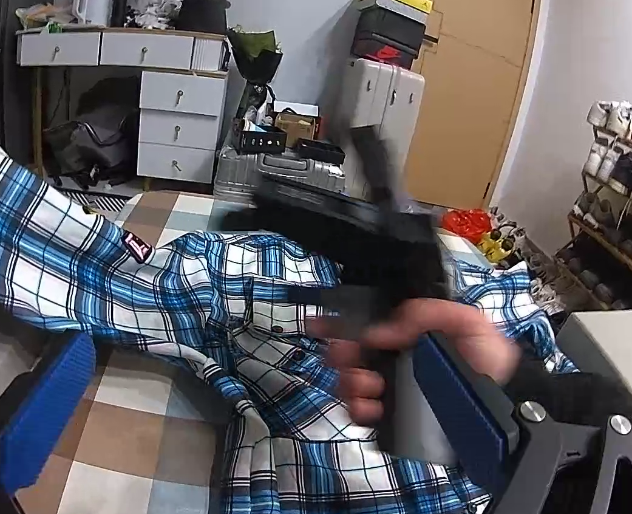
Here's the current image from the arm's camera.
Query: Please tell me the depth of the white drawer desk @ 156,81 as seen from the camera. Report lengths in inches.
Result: Around 49.0 in
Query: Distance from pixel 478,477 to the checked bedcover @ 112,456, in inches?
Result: Around 10.3 in
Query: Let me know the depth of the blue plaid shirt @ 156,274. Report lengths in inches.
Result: Around 14.0 in
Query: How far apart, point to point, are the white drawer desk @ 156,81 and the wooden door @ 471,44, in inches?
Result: Around 68.2 in
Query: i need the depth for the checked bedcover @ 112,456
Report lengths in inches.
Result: Around 8.9 in
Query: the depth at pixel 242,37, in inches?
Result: Around 53.3 in
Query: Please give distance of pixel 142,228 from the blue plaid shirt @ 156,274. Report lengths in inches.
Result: Around 7.0 in
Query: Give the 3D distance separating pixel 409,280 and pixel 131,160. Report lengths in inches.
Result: Around 64.1 in
